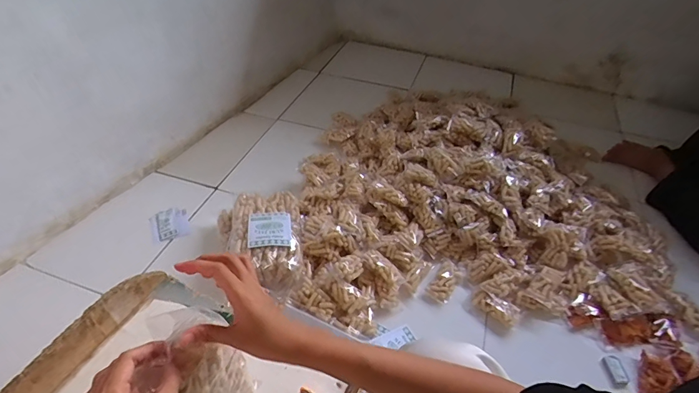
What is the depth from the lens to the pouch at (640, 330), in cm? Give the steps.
Edges: (601, 331), (678, 330)
Physical span across the view ~ 16.8 cm
Span in the image = sqrt((678 - 601)**2 + (331 - 330)**2) = 77 px
Focal length ~ 400 px
Distance = focal length * physical span / span in the image = 400 * 16.8 / 77 = 87.3 cm
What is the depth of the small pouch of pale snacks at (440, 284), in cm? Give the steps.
Edges: (455, 264), (432, 300)
Physical span across the view ~ 10.2 cm
Span in the image = sqrt((455 - 432)**2 + (300 - 264)**2) = 43 px
Distance = focal length * physical span / span in the image = 400 * 10.2 / 43 = 94.9 cm
